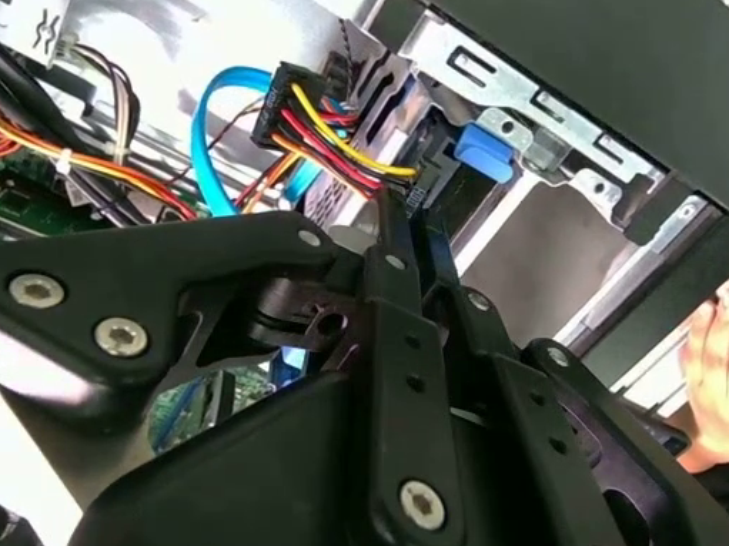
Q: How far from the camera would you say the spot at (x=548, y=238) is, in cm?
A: 24.4
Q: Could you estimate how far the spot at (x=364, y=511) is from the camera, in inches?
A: 2.5
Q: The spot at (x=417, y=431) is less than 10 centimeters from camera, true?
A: Yes.
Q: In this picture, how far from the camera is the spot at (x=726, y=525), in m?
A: 0.089
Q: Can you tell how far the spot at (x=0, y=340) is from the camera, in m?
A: 0.064
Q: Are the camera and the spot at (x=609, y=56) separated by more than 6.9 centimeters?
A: Yes.
